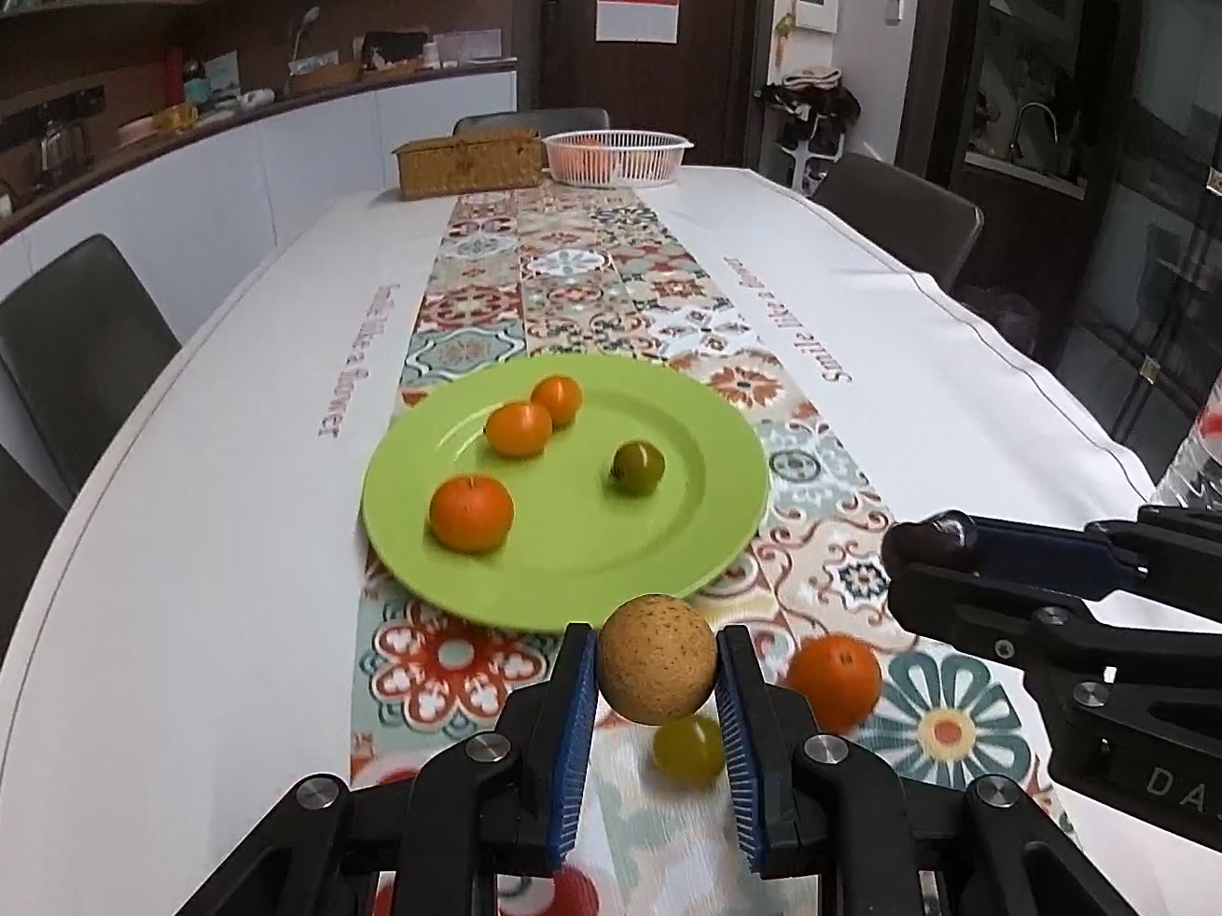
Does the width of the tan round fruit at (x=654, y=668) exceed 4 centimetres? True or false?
false
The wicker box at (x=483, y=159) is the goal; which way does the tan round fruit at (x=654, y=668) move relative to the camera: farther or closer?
farther
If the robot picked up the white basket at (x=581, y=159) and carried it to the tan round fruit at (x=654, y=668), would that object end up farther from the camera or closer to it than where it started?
closer
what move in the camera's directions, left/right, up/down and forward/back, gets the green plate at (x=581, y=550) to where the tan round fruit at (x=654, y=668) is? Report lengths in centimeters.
right 3.6 centimetres, down 0.6 centimetres and back 17.2 centimetres
